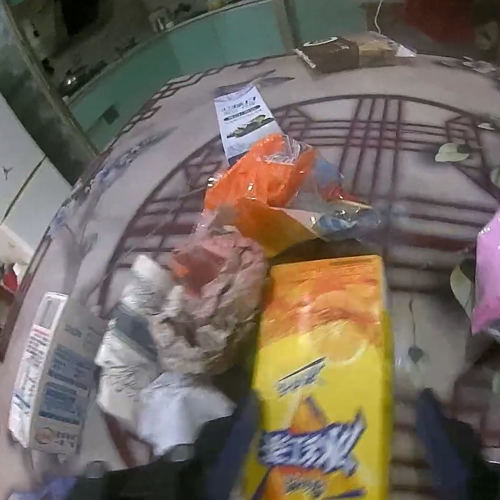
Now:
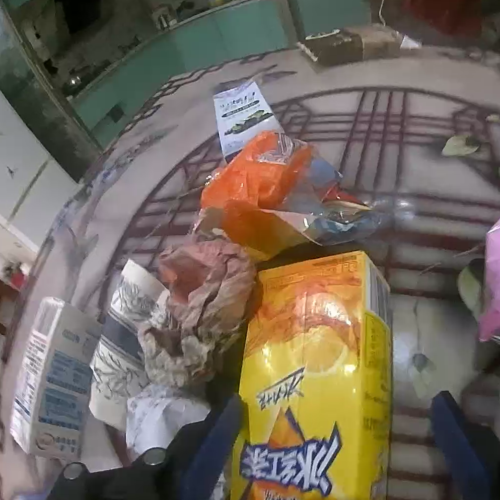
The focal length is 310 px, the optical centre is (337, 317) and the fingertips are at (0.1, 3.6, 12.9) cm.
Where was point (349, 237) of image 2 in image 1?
[351, 234]
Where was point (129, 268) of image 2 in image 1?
[141, 262]
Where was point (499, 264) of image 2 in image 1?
[489, 263]
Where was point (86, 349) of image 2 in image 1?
[88, 344]
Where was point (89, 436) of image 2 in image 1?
[89, 431]
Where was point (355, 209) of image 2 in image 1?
[357, 208]
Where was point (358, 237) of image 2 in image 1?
[358, 234]
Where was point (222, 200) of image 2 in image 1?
[229, 199]
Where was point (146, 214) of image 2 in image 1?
[147, 214]
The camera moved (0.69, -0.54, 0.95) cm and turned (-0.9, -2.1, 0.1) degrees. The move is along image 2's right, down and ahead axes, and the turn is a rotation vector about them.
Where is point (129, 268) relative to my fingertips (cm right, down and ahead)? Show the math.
Same point in image 1: (141, 262)
Lens distortion: too large to triangulate
Depth ≈ 14.2 cm
Right of the camera ≈ -11.5 cm
Down from the camera ≈ -2.7 cm
From the fingertips = (right, down, depth) − fingertips = (-11.5, -2.7, 14.2) − (0.1, 3.6, 12.9) = (-11.6, -6.3, 1.3) cm
Would the fingertips close on that exact spot? no
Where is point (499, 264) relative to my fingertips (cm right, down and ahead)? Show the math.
Same point in image 1: (489, 263)
Lens distortion: too large to triangulate
Depth ≈ 14.3 cm
Right of the camera ≈ 8.4 cm
Down from the camera ≈ -2.8 cm
From the fingertips = (right, down, depth) − fingertips = (8.4, -2.8, 14.3) − (0.1, 3.6, 12.9) = (8.3, -6.4, 1.4) cm
Would the fingertips close on that exact spot? no
